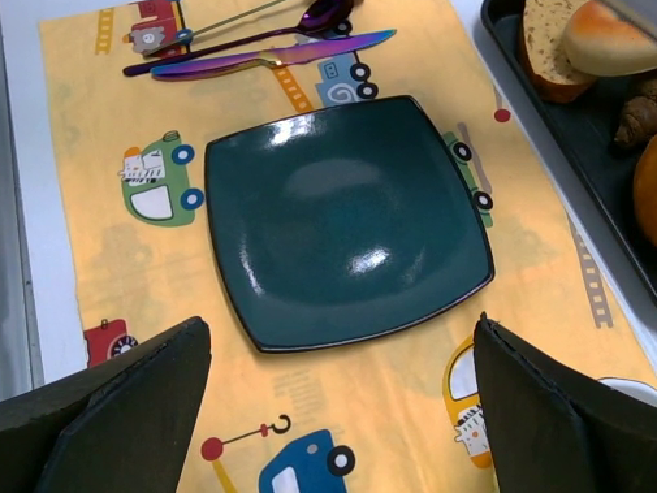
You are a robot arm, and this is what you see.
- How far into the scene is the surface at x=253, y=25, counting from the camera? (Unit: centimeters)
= 47.5
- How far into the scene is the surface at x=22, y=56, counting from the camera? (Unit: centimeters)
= 47.0
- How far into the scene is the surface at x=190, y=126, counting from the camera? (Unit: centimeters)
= 42.9
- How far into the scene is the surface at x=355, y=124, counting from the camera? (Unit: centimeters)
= 40.0
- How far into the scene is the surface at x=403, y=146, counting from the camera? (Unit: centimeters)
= 39.0
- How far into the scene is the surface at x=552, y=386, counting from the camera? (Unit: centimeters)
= 9.1
